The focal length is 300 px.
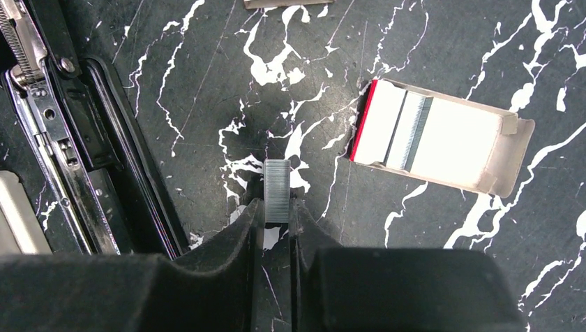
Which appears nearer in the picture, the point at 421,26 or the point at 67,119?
the point at 67,119

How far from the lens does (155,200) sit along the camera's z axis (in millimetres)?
144

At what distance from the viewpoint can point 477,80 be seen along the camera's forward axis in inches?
5.64

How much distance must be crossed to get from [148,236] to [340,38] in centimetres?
12.8

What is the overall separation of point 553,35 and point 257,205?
0.16 meters

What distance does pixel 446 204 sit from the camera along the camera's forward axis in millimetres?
154

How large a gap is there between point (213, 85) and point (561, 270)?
8.16 inches

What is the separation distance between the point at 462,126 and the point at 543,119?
4.4 centimetres

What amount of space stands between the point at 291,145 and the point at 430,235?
8.6 centimetres

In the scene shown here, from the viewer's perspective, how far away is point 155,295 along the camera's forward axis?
0.03m

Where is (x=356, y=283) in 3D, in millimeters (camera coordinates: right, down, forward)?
(7, 12, 32)

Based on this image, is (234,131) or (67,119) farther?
(234,131)

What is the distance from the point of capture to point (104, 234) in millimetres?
124

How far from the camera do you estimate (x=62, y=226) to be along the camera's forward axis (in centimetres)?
15.2

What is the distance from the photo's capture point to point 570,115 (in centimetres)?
14.7

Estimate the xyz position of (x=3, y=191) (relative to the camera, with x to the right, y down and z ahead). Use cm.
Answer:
(-13.6, 1.2, 14.0)

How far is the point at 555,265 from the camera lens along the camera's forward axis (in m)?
0.16

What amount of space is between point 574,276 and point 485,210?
6.6 cm

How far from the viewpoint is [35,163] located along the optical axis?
14.6cm

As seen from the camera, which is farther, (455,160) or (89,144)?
(455,160)

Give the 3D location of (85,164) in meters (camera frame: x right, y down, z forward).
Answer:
(-0.082, -0.001, 0.119)
